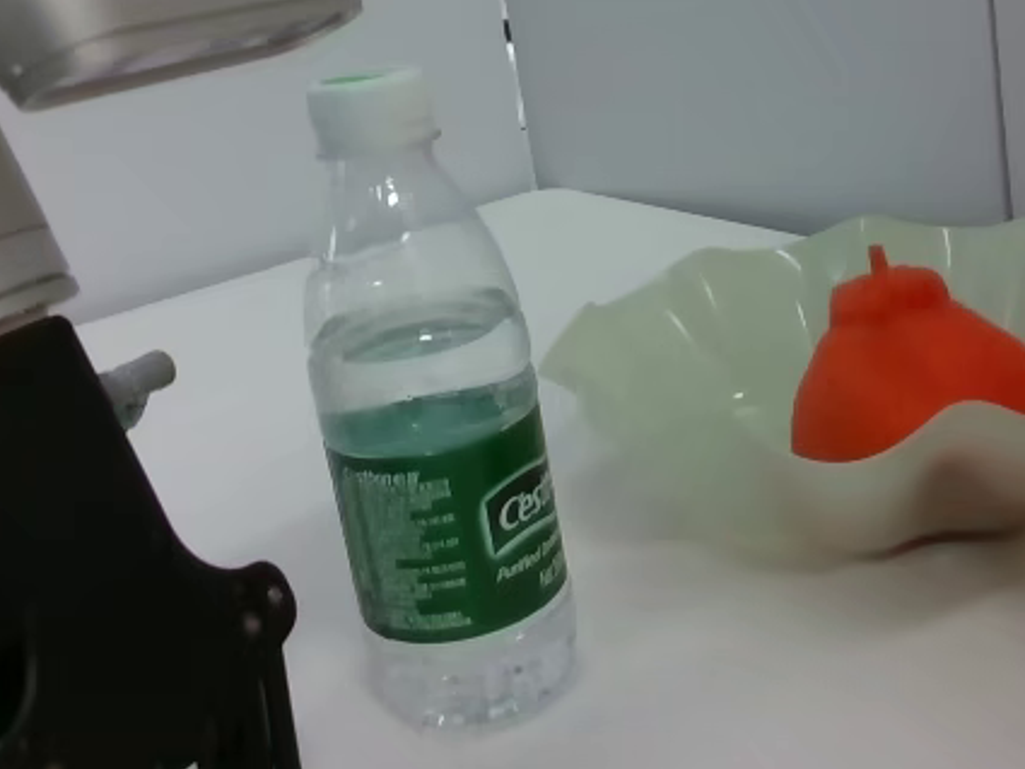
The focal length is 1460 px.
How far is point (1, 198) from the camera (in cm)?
28.8
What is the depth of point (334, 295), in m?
0.388
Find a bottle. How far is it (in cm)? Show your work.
Position in the image: (423, 384)
Endpoints: (363, 76), (491, 722)
Size in pixels = √((491 - 363)² + (722 - 76)²) = 659 px
Real size ≈ 17.7 cm
Distance = focal length × real size / size in pixels = 1460 × 17.7 / 659 = 39.2 cm
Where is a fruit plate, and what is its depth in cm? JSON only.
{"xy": [686, 367], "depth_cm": 57.2}
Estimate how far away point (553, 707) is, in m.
0.404
